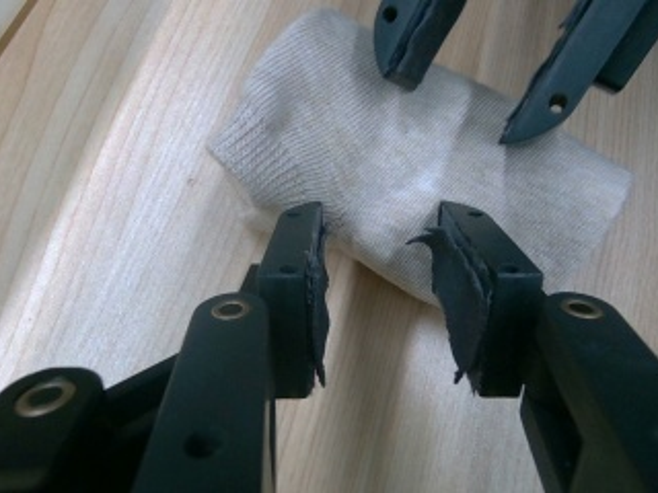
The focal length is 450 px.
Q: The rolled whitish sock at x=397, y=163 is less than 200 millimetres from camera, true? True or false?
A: True
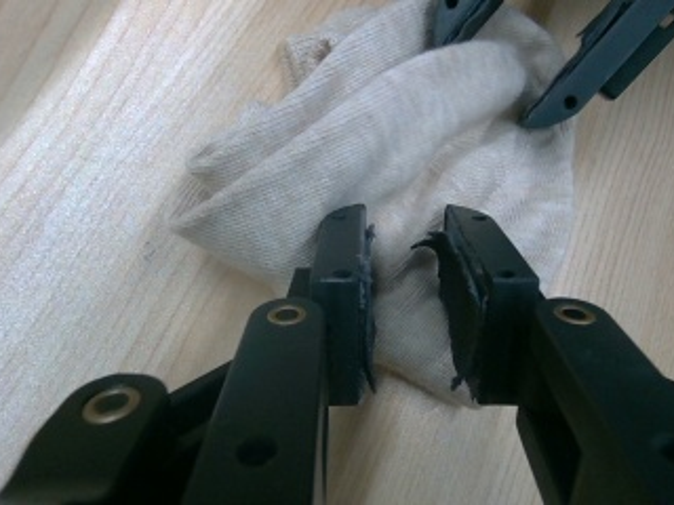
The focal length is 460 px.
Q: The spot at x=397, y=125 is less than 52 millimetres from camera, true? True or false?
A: False
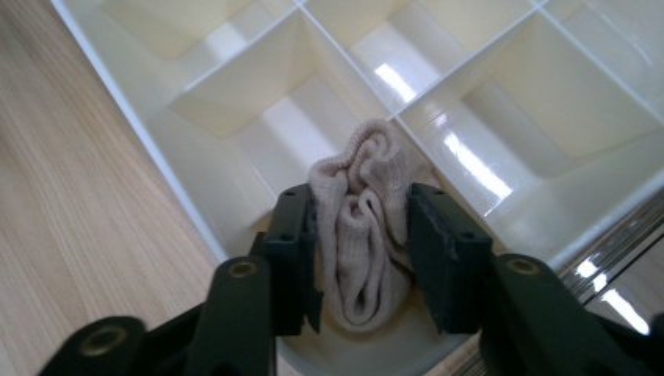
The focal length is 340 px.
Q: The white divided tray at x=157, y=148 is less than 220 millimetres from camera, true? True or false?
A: True
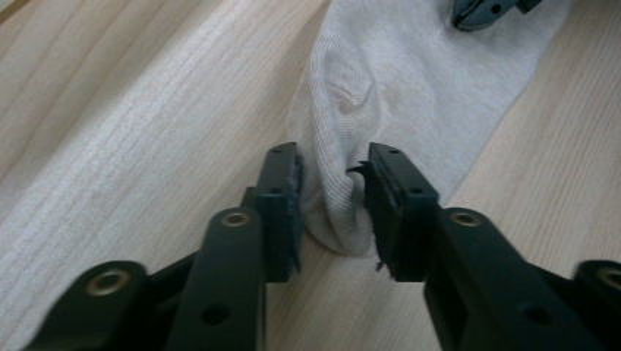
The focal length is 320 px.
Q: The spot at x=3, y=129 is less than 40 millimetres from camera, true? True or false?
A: False
